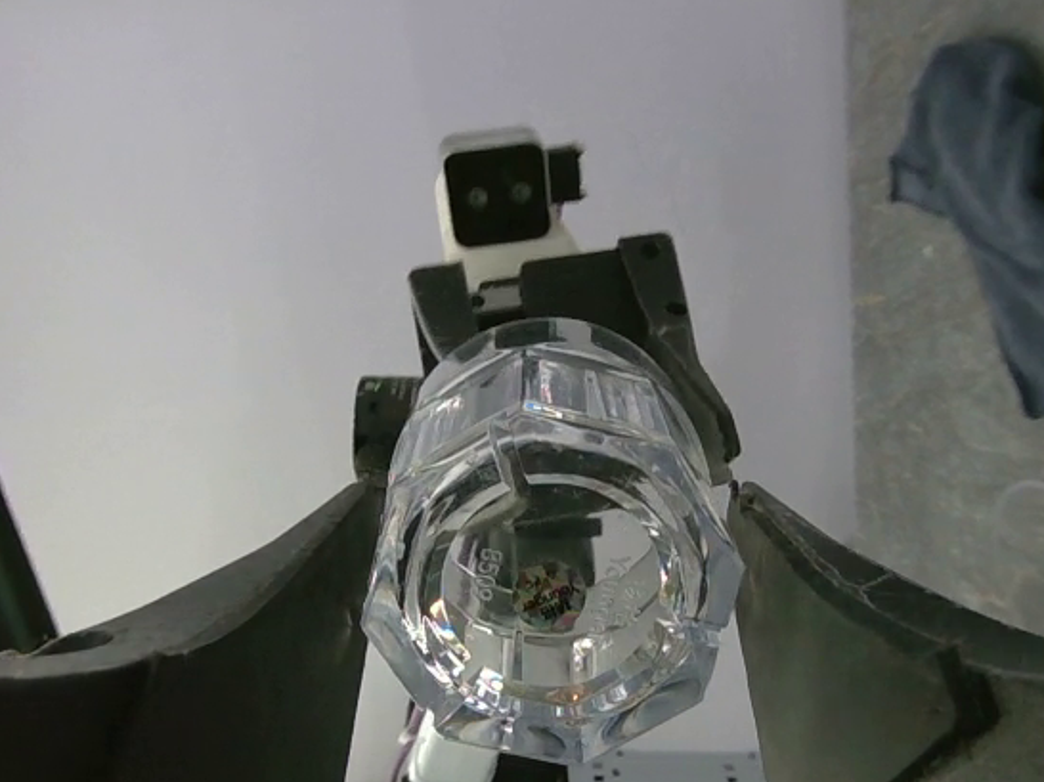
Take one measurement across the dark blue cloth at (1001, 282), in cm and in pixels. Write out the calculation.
Real size ≈ 23.4 cm
Edges: (944, 46), (1035, 417)
Size in the image = √((1035 − 944)² + (417 − 46)²) = 382 px
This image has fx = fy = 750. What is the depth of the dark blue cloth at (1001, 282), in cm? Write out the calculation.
Depth = focal length × real size / size in the image = 750 × 23.4 / 382 = 45.9 cm
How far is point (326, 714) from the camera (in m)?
0.109
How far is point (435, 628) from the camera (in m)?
0.135
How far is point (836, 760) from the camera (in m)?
0.091
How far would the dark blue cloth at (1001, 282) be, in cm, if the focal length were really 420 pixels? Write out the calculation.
Depth = focal length × real size / size in the image = 420 × 23.4 / 382 = 25.7 cm
